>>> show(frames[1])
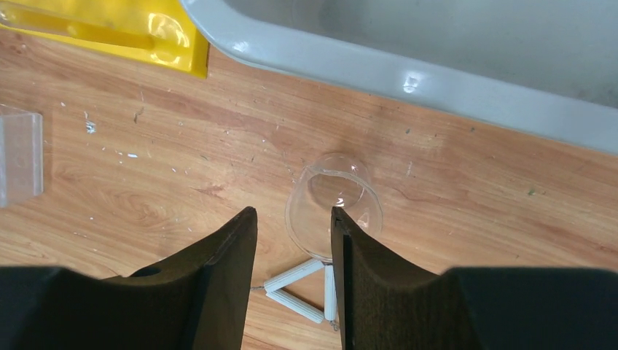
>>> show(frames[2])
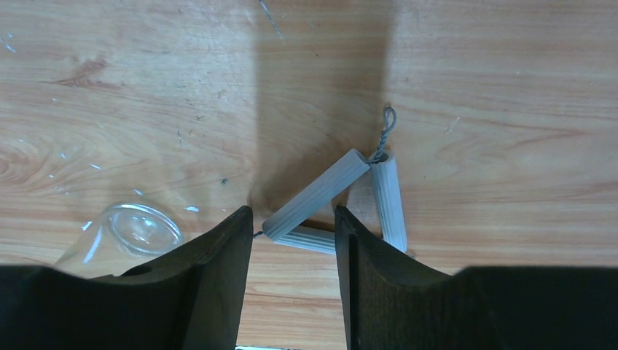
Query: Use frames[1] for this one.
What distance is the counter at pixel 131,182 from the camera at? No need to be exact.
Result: approx. 27 cm
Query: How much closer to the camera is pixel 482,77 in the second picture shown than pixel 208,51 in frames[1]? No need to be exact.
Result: 12 cm
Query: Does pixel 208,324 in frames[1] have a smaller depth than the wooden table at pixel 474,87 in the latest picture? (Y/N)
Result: Y
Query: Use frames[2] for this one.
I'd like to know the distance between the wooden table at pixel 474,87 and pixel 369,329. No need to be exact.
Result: approx. 9 cm
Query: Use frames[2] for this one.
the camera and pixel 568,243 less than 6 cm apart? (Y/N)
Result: N
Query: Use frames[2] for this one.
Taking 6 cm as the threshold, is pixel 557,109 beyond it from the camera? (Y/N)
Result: Y
